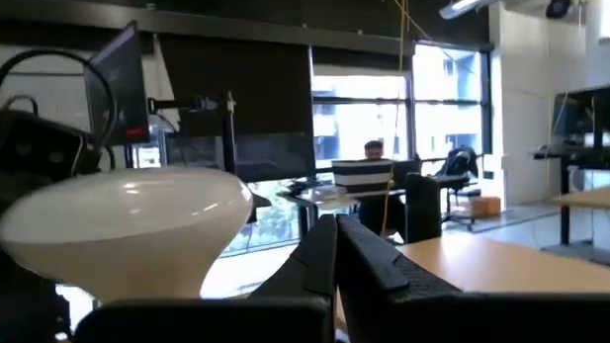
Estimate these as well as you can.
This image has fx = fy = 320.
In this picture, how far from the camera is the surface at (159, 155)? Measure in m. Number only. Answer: 2.98
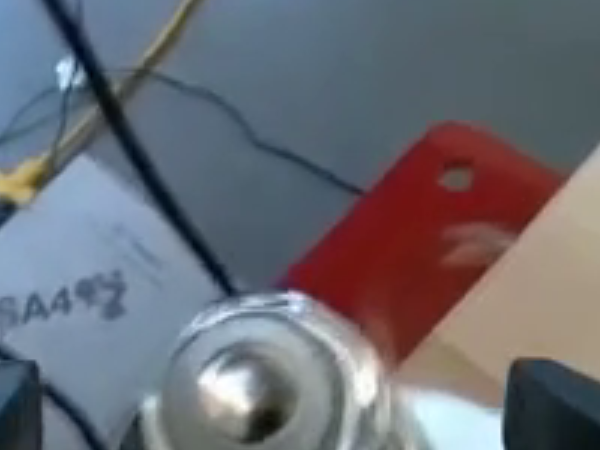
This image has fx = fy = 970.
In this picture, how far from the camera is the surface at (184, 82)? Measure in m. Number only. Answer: 1.40
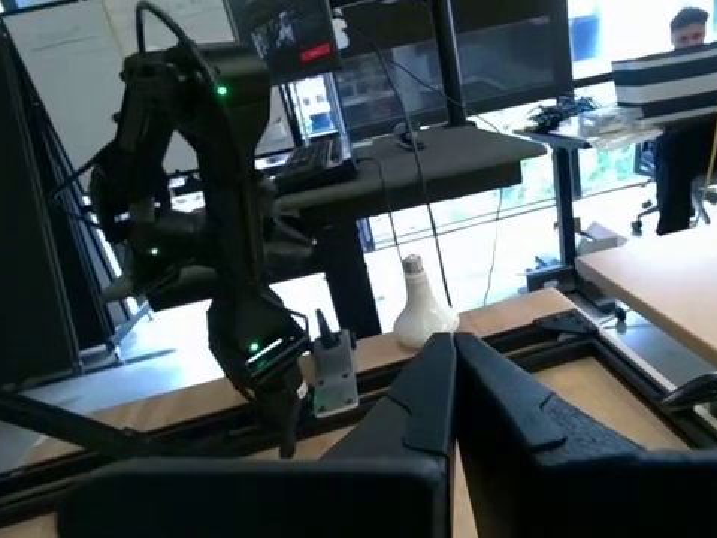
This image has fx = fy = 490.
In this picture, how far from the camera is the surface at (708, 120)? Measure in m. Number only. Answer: 1.79
